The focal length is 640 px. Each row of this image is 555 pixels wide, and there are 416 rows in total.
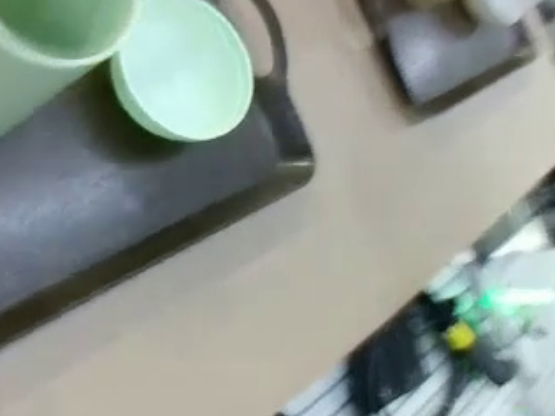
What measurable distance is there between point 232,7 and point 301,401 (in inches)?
17.24

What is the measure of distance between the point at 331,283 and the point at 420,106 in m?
0.25

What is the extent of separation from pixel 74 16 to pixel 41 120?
11.0cm

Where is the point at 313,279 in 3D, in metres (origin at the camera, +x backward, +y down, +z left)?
(-0.566, 0.064, -0.032)

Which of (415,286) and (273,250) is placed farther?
(415,286)

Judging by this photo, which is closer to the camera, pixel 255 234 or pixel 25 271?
pixel 25 271

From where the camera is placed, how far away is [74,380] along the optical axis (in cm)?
41.0

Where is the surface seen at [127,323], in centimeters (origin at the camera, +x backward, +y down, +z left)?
(-44.3, 8.3, 10.7)

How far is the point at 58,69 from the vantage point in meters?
0.27

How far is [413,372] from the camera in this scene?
82.0cm

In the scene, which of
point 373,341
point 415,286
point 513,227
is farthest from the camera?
point 513,227

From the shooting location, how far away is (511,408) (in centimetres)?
99.2

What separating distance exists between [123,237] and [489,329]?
28.11 inches

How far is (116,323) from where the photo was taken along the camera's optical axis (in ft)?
1.44

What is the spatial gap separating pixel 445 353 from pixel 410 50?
439 mm

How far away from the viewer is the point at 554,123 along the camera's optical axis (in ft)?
3.17

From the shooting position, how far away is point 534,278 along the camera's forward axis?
97.1cm

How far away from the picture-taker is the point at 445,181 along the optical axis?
0.72 m

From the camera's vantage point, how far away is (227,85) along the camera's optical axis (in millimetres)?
484

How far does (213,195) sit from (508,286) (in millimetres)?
666

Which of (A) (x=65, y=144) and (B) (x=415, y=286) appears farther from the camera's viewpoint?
(B) (x=415, y=286)

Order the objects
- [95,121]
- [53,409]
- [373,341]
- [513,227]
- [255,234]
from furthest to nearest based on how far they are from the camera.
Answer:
[513,227]
[373,341]
[255,234]
[95,121]
[53,409]

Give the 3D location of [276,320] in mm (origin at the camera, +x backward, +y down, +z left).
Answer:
(-531, 94, 0)
